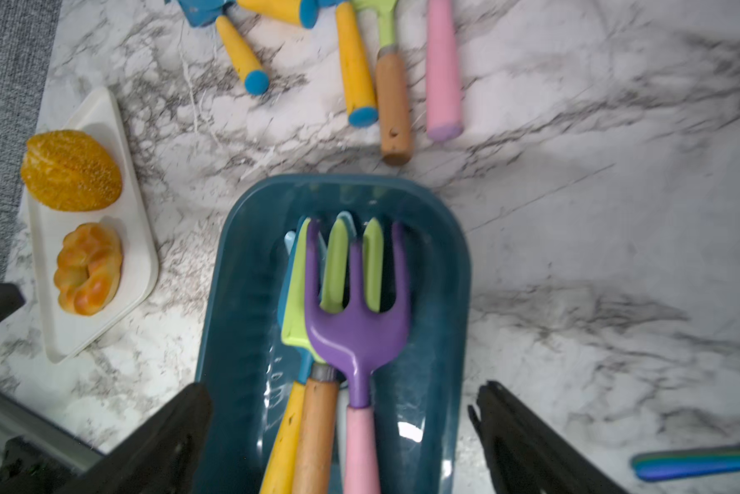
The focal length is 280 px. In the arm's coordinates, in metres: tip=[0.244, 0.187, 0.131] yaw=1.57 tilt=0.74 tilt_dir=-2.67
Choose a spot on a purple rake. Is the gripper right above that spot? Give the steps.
Purple rake: at (357, 329)
Where the gripper would land: (402, 352)
Offset right in the image ≈ -0.025 m
Offset up in the image ≈ 0.014 m
Image right, in the arm's axes = (cos(yaw), sin(yaw)) = (cos(1.57), sin(1.57)) = (0.001, 1.000)
Image up, in the arm's axes = (-sin(yaw), cos(yaw)) = (-1.000, 0.001)
Move = offset right × image right + offset up × image up = -0.025 × (0.001, 1.000) + 0.014 × (-1.000, 0.001) = (-0.014, -0.025) m
Target = tip + move = (0.244, 0.187) + (-0.014, -0.025) = (0.230, 0.162) m
Length of the move = √((-0.014)² + (-0.025)²) = 0.029 m
Lined up (within 0.02 m)? 0.029 ≥ 0.02, so no
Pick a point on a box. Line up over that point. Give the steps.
Box: at (234, 302)
Where the gripper would land: (402, 352)
Offset right in the image ≈ -0.121 m
Offset up in the image ≈ 0.029 m
Image right, in the arm's axes = (cos(yaw), sin(yaw)) = (cos(1.57), sin(1.57)) = (0.001, 1.000)
Image up, in the arm's axes = (-sin(yaw), cos(yaw)) = (-1.000, 0.001)
Move = offset right × image right + offset up × image up = -0.121 × (0.001, 1.000) + 0.029 × (-1.000, 0.001) = (-0.029, -0.121) m
Target = tip + move = (0.244, 0.187) + (-0.029, -0.121) = (0.215, 0.066) m
Length of the move = √((-0.029)² + (-0.121)²) = 0.124 m
Lined up to begin with (within 0.02 m)? 0.124 ≥ 0.02, so no
